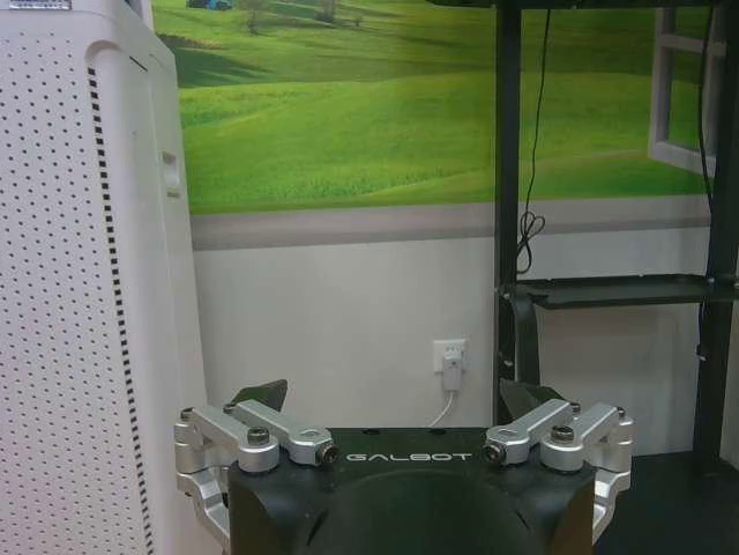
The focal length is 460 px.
As far as I can tell, the spot at pixel column 709, row 327 is 42.7 inches from the camera.
The distance between the lens and the spot at pixel column 484, row 296 is 45.5 inches.
Between the spot at pixel column 387, row 81 and the spot at pixel column 40, row 332, the lens is nearest to the spot at pixel column 40, row 332.
The depth of the spot at pixel column 544, row 291 is 38.9 inches.
As for the spot at pixel column 42, row 199 and the spot at pixel column 383, row 117, the farther away is the spot at pixel column 383, row 117.
The direct distance between the spot at pixel column 484, row 296 and the spot at pixel column 383, row 117 works out to 19.8 inches.
